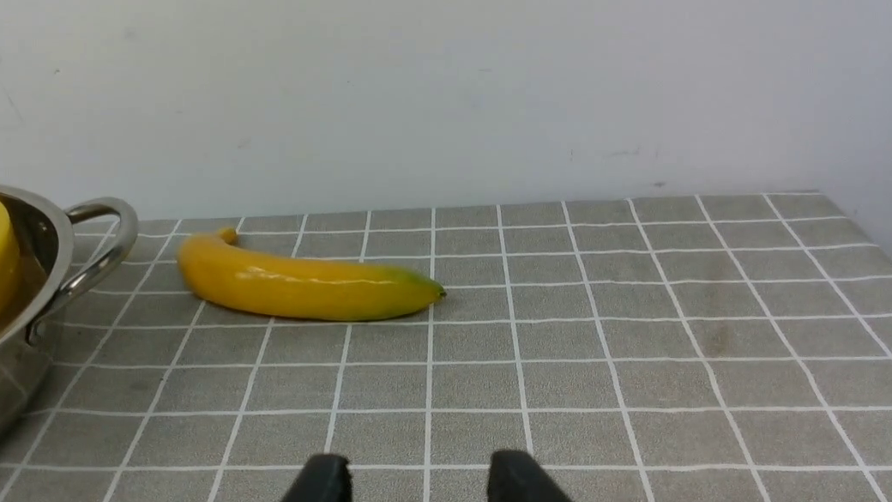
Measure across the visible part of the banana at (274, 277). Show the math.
Actual size ≈ 15.9 cm
Edge pixels: (177, 255), (415, 311)
Apparent size = √((415 - 177)² + (311 - 255)²) = 244 px
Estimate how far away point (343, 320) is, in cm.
46.3
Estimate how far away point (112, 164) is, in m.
0.59
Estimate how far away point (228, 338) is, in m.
0.46
